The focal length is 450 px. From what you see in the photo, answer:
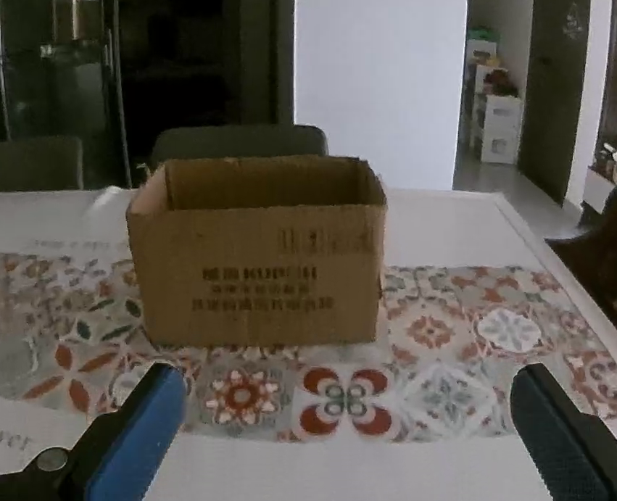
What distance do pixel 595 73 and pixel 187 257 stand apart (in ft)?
8.923

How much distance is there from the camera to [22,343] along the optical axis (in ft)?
1.423

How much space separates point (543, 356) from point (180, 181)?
444 millimetres

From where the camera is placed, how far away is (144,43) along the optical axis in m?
1.585

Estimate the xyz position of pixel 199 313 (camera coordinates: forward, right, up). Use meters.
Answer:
(0.419, -0.105, -0.060)

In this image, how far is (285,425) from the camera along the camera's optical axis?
352mm

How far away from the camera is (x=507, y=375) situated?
15.32 inches

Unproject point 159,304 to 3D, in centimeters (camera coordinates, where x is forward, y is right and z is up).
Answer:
(41.2, -14.4, -5.2)

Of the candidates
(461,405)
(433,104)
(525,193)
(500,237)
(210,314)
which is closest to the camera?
(461,405)

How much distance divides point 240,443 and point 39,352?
26.3cm

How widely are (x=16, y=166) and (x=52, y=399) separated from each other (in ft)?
2.623

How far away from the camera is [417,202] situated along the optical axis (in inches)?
30.92

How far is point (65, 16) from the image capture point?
1.491 metres

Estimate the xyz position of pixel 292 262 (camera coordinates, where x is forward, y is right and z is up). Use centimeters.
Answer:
(39.4, -1.4, -1.1)

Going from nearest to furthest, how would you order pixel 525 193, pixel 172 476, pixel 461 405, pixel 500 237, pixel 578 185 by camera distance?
1. pixel 172 476
2. pixel 461 405
3. pixel 500 237
4. pixel 578 185
5. pixel 525 193

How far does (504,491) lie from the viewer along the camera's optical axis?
27.6cm

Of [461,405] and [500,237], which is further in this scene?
[500,237]

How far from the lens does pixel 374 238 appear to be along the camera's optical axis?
385 millimetres

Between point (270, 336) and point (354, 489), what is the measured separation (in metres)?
0.182

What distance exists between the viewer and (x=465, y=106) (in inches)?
140.71

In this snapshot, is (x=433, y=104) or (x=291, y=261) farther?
(x=433, y=104)

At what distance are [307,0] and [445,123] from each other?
0.661 metres

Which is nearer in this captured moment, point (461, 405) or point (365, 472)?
point (365, 472)
